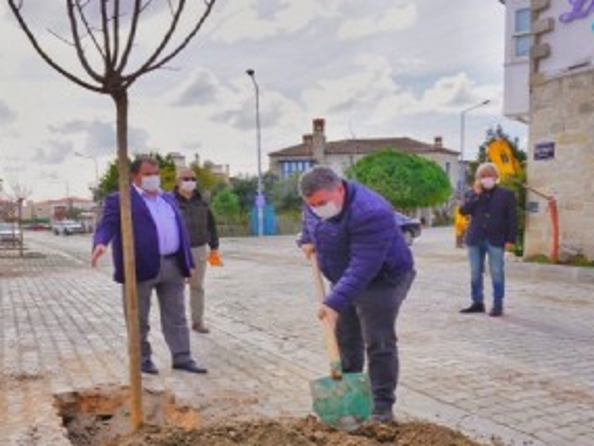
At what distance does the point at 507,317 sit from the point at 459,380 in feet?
11.1

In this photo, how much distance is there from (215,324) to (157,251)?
9.81 feet

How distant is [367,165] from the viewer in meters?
39.9

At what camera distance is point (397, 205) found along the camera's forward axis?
40.5 m

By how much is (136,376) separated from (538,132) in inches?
463

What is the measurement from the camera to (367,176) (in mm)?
39464

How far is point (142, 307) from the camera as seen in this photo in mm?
5670

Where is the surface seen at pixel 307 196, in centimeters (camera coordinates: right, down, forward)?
(4, -15, 407)

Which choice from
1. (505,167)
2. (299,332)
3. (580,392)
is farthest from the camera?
(505,167)

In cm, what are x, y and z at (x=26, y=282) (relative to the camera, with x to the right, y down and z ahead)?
(-606, 131, 1370)

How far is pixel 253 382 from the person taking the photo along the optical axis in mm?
5228

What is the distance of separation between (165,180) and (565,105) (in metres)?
22.8

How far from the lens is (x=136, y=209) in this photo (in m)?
5.17

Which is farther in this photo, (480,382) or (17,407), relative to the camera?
(480,382)

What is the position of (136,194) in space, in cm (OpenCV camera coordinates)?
(-135, -24, 531)

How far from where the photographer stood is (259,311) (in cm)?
906

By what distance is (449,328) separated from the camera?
7.72 m

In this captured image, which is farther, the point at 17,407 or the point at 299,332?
the point at 299,332

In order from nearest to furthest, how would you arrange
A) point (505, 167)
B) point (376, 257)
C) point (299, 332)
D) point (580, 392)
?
point (376, 257) < point (580, 392) < point (299, 332) < point (505, 167)

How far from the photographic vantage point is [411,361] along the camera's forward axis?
5992 millimetres

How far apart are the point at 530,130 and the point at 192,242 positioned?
8567 millimetres

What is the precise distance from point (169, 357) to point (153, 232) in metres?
1.50

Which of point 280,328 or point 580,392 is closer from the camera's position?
point 580,392
